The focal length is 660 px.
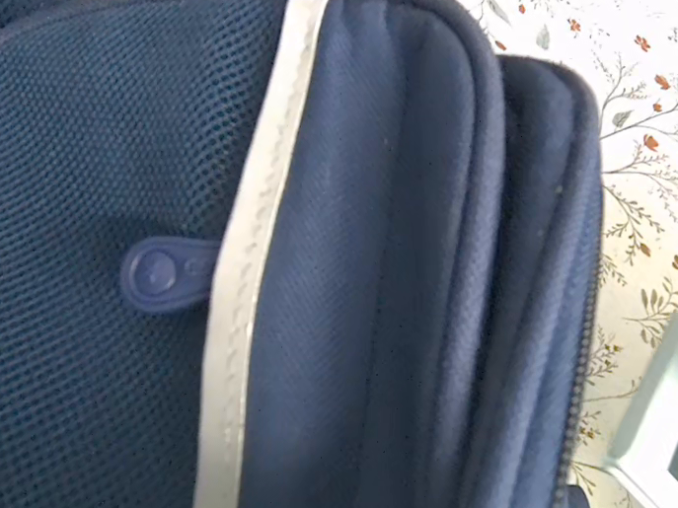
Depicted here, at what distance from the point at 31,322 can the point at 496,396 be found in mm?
99

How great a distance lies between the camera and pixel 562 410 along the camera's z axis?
83mm

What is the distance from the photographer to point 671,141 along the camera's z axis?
0.51m

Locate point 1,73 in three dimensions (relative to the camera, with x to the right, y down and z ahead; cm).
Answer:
(-7.6, -3.7, 17.4)

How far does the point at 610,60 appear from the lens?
53.4 cm

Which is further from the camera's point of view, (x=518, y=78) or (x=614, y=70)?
(x=614, y=70)

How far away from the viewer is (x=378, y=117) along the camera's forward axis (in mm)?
123

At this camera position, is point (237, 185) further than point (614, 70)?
No

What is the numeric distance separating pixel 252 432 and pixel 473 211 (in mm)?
53

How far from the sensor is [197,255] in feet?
0.43

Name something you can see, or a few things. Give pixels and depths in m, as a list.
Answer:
- student bag [8, 463]: 0.129 m

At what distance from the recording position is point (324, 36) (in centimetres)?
13.5

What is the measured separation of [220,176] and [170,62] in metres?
0.03

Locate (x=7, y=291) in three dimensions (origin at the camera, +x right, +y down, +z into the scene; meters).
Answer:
(-0.065, 0.008, 0.145)

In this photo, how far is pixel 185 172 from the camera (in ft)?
0.46

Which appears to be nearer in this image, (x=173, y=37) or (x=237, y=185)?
(x=237, y=185)

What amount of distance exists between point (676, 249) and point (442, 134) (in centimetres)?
41.2

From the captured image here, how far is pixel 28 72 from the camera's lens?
0.560ft
